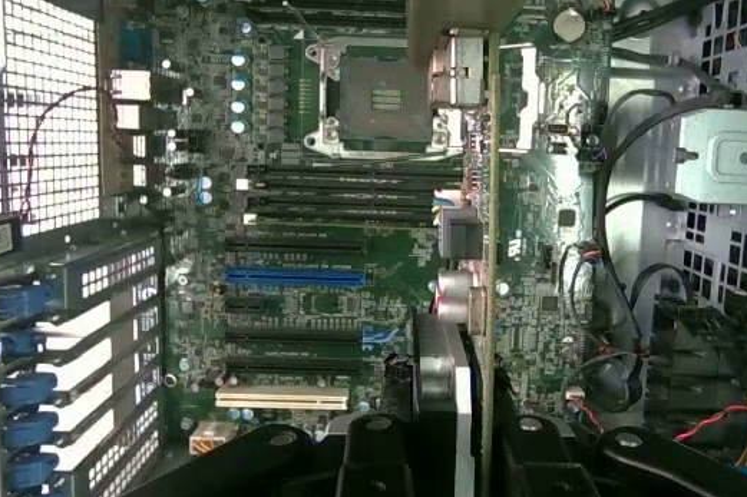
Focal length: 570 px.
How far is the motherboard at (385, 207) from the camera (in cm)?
36.3
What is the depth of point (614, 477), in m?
0.098
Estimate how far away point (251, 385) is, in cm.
37.5
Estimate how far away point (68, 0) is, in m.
0.282
